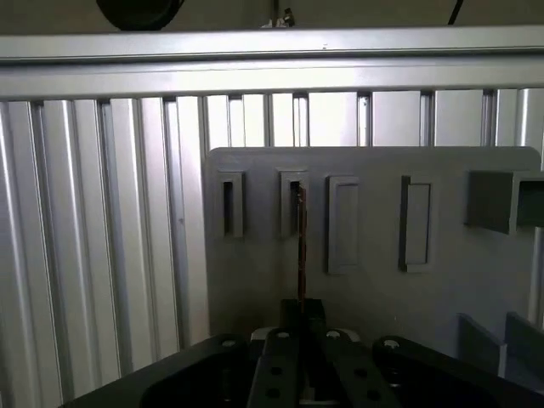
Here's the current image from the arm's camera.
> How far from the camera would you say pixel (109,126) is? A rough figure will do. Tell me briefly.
The range from the camera to pixel (109,126) is 20 centimetres.
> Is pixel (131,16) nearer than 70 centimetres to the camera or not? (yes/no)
no
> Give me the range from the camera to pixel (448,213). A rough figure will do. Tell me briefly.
Pixel (448,213) is at a depth of 20 centimetres.
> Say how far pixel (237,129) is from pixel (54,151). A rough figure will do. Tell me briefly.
Pixel (54,151) lies at a distance from pixel (237,129) of about 11 centimetres.
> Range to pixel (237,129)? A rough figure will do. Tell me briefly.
Along the camera's viewing axis, pixel (237,129) is 20 centimetres out.
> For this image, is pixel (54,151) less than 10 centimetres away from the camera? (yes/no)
no
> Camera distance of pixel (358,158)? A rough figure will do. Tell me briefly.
Along the camera's viewing axis, pixel (358,158) is 20 centimetres out.
